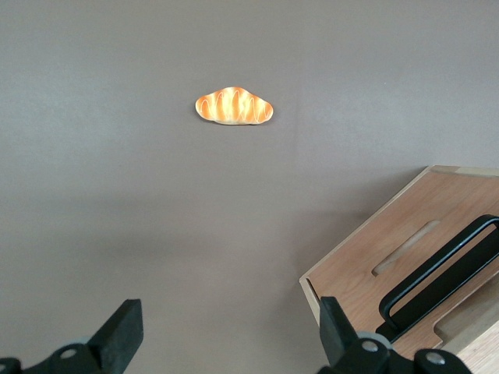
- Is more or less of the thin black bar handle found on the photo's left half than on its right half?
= less
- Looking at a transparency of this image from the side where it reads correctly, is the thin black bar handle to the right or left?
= right
